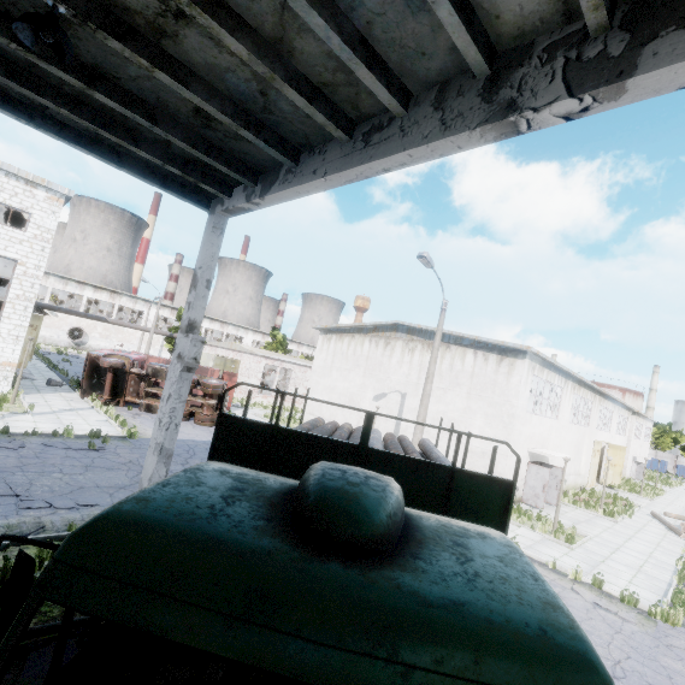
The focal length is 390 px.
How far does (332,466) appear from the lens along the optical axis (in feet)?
9.84

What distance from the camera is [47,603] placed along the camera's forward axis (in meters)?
6.47

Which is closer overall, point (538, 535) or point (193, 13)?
point (193, 13)

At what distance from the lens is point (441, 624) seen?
1814 millimetres

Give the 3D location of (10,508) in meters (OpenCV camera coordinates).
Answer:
(-7.77, 3.92, 9.28)

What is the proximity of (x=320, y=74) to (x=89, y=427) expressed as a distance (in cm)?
1835

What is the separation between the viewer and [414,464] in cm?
409

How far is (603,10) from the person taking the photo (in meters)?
3.19

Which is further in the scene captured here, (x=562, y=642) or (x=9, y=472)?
(x=9, y=472)

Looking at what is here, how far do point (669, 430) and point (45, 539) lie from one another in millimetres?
98453

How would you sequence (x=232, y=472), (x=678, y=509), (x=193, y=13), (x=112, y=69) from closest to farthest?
1. (x=232, y=472)
2. (x=193, y=13)
3. (x=112, y=69)
4. (x=678, y=509)

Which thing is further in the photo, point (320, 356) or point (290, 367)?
point (290, 367)

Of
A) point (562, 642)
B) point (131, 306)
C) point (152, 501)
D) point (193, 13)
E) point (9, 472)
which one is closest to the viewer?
point (562, 642)

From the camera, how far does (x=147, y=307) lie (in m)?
63.1

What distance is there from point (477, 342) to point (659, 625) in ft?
45.2

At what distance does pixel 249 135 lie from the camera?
601 cm

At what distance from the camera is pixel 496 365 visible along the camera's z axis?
799 inches

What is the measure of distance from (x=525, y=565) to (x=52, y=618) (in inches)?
292

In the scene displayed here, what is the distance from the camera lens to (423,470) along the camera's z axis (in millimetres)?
4077

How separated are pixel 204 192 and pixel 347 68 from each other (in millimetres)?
5039

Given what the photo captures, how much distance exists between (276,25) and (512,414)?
1887cm

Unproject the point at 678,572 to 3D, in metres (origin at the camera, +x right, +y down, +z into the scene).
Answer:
(12.57, 8.61, 13.75)

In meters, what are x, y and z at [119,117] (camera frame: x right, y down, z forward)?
(-3.70, -3.75, 6.65)
